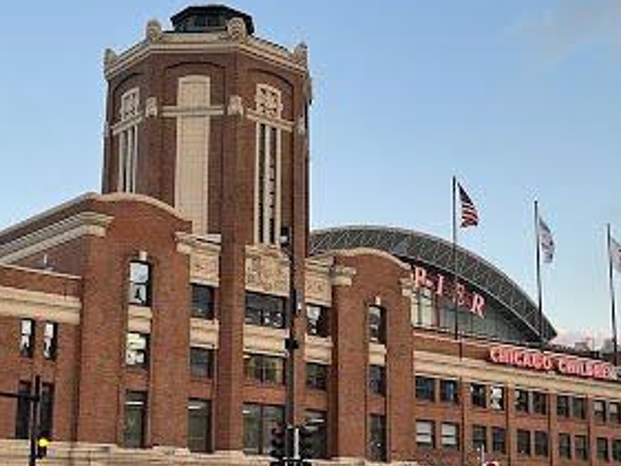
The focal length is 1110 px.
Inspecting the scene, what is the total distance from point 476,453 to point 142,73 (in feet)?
105

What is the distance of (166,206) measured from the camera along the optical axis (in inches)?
2290

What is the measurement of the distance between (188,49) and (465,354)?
27.4m

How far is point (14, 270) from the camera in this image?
5211cm

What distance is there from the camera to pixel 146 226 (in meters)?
56.6

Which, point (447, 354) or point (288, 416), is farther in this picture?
point (447, 354)

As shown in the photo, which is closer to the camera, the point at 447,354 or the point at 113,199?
the point at 113,199

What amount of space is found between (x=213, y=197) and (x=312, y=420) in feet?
45.6

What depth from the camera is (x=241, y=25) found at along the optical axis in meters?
65.2

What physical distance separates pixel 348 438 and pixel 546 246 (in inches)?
958

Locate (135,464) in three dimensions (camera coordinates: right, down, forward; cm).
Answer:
(-855, 1136, 5341)

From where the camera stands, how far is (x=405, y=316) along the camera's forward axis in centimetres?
6886

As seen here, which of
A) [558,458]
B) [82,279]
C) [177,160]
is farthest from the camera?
[558,458]

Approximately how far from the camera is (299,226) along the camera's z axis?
214 ft

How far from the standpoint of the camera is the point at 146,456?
2113 inches

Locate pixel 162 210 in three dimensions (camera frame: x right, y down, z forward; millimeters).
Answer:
(-7712, -1148, 57481)

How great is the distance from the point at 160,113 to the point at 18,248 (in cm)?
1177

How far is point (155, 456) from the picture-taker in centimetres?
5399

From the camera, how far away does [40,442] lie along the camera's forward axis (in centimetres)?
4178

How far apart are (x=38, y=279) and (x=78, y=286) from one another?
205 cm

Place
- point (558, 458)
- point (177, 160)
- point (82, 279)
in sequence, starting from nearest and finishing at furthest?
point (82, 279), point (177, 160), point (558, 458)

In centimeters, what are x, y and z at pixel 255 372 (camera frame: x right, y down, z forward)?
(-302, 762, 6018)
